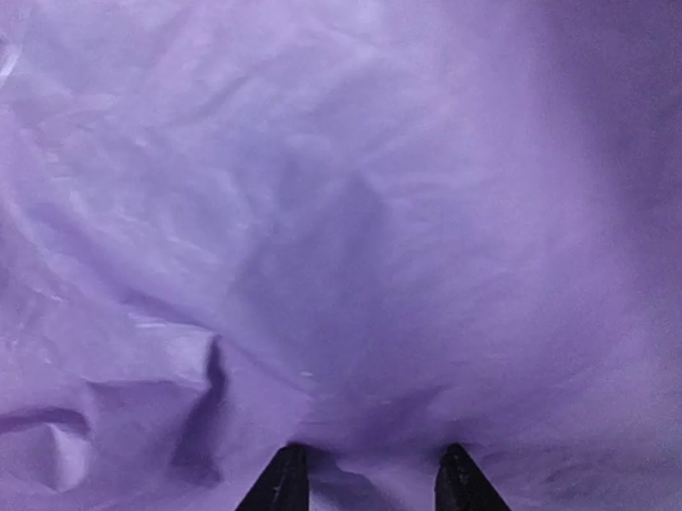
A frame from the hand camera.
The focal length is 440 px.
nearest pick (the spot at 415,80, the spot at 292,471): the spot at 415,80
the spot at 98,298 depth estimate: 73 millimeters
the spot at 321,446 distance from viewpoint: 88 millimeters
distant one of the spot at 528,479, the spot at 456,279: the spot at 528,479
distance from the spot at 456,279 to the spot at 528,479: 60 millimeters
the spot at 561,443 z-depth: 80 millimeters
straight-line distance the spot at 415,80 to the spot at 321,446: 75 millimeters
